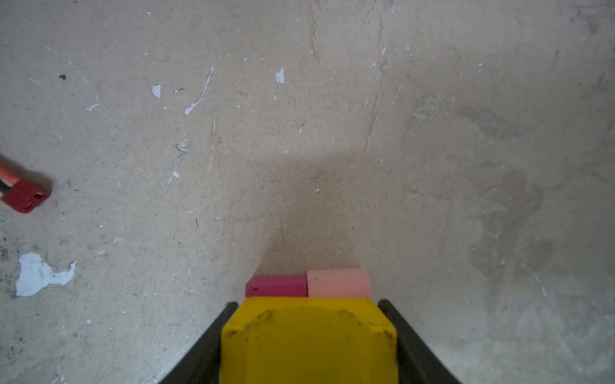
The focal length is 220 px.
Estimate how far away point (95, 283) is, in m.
0.113
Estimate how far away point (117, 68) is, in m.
0.125
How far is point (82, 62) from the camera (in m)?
0.125
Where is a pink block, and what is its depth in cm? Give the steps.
Pixel: (330, 283)
Opposite edges: (307, 283), (369, 283)
Apparent size = 369 - 307 = 62 px
True size: about 2.9 cm
Depth = focal length * true size / apparent size = 220 * 2.9 / 62 = 10.3 cm
